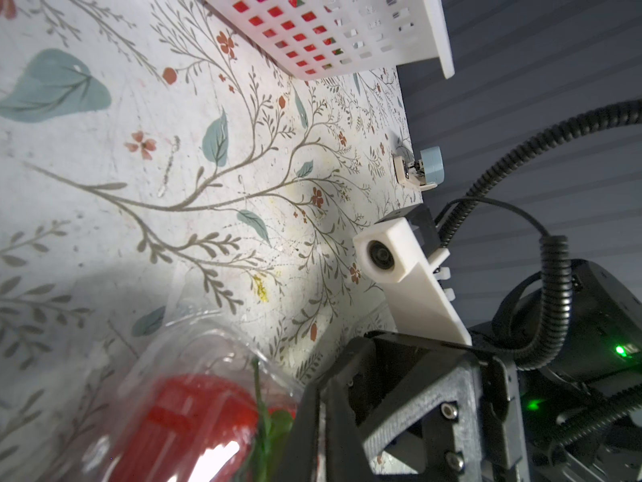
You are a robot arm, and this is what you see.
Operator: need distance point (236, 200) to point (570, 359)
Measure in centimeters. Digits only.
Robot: 20.3
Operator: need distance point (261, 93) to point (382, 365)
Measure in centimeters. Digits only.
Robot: 18.0
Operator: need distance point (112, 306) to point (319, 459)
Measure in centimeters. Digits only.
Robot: 7.9
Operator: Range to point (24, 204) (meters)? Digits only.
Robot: 0.076
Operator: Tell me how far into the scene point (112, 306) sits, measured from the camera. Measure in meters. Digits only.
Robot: 0.090
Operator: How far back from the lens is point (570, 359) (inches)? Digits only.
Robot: 6.0
